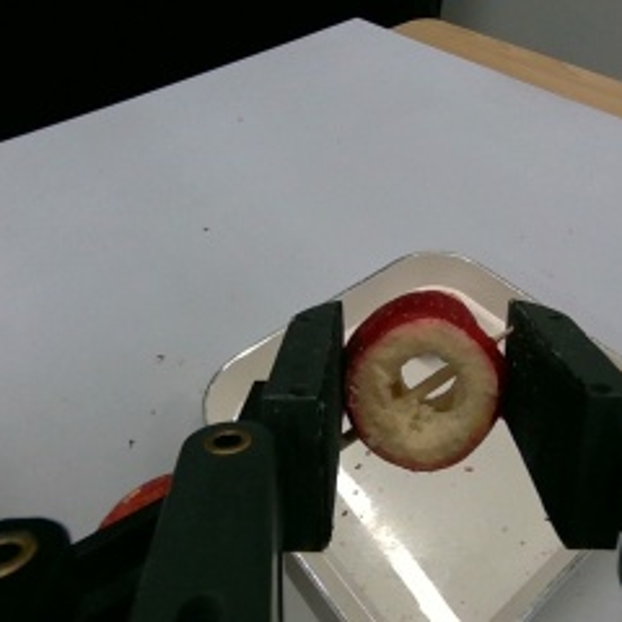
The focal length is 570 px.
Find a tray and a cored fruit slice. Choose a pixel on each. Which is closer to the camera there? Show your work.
Tray: pixel (444, 550), depth ≈ 20.0 cm
Cored fruit slice: pixel (421, 428), depth ≈ 8.1 cm
Comparison: 8.1 < 20.0
Answer: cored fruit slice
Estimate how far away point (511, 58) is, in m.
0.53
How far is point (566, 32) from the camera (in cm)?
151.2
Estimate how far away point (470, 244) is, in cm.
32.1
